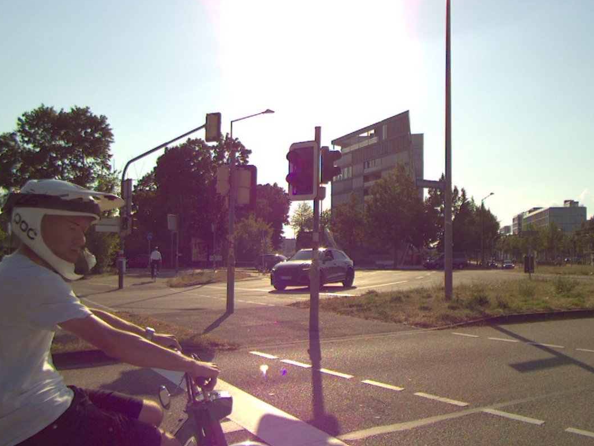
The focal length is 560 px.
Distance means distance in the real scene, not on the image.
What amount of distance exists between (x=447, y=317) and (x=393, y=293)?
3.22m

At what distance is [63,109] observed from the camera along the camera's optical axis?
7113 cm

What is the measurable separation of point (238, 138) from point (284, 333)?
61481 millimetres

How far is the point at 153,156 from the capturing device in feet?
233

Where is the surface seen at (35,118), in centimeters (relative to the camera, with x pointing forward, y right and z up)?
(6823, -3227, 1235)

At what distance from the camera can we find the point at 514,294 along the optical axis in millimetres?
14011

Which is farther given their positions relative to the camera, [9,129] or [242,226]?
[242,226]

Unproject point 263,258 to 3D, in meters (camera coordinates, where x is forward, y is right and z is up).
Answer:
(44.80, -2.72, -2.78)

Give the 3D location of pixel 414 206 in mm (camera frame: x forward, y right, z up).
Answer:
(71275, 15055, 2014)

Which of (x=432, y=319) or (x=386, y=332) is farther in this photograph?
(x=432, y=319)

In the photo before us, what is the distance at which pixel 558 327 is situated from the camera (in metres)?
10.00

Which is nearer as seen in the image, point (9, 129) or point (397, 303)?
point (397, 303)

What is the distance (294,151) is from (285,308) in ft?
12.8

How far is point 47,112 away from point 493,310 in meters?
70.9

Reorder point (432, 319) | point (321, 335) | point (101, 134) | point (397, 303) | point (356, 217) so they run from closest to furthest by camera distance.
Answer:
point (321, 335)
point (432, 319)
point (397, 303)
point (356, 217)
point (101, 134)

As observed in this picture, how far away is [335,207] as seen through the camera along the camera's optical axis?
6610cm

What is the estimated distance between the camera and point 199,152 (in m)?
67.7

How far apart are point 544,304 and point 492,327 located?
2.99 metres

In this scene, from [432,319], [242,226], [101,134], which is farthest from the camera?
[242,226]

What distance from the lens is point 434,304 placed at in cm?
1242

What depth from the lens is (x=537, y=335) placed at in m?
9.05

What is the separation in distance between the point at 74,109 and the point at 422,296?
67349 millimetres

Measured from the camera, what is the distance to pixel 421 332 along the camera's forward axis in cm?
923
